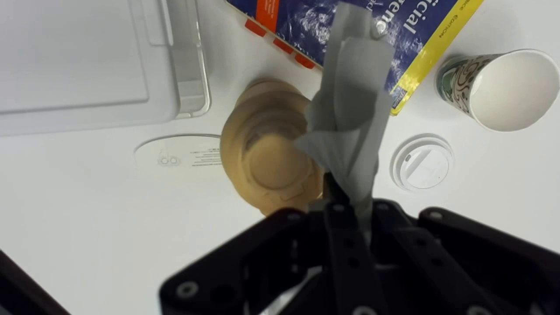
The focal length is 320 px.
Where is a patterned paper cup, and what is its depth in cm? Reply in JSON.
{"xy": [500, 86], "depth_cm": 32.7}
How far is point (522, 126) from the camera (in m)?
0.334
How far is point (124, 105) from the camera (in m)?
0.306
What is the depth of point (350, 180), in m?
0.141
